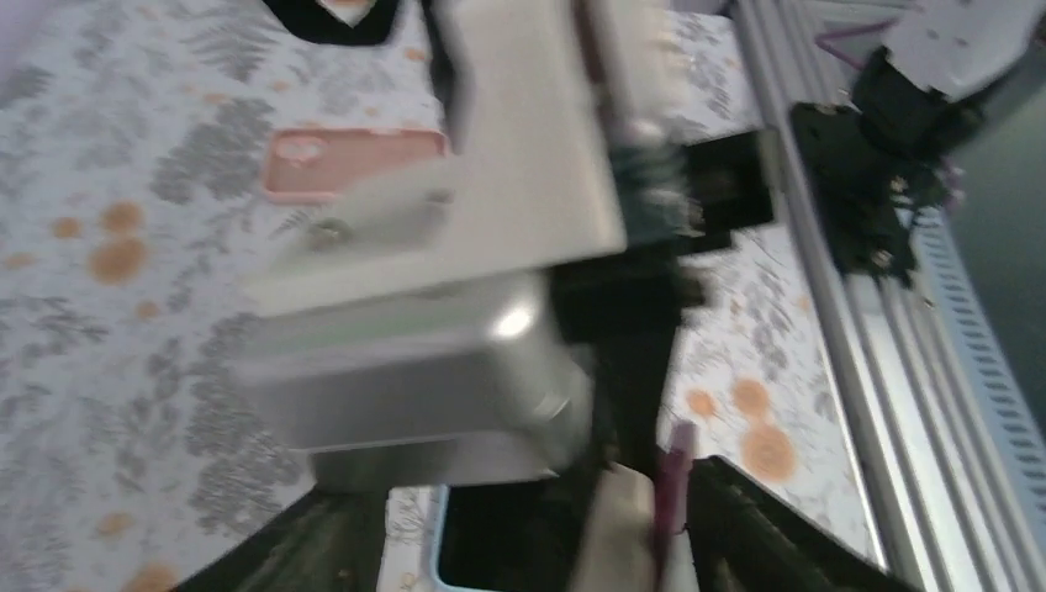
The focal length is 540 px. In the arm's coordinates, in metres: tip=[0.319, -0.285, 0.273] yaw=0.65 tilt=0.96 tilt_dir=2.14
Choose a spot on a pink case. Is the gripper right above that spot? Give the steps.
Pink case: at (317, 159)
Going straight down, the gripper lands at: (535, 487)
Gap right in the picture ≈ -0.160 m
Gap up in the picture ≈ 0.314 m
Picture right, in the arm's axes = (cos(yaw), sin(yaw)) = (cos(0.65), sin(0.65)) = (0.796, 0.605)
Picture up, in the arm's axes = (-sin(yaw), cos(yaw)) = (-0.605, 0.796)
Move = gap right × picture right + gap up × picture up = -0.160 × (0.796, 0.605) + 0.314 × (-0.605, 0.796) = (-0.317, 0.153) m
Goal = tip + move = (0.319, -0.285) + (-0.317, 0.153) = (0.002, -0.132) m
Length of the move = √((-0.317)² + 0.153²) = 0.352 m
Lined up (within 0.02 m)? 0.352 ≥ 0.02, so no
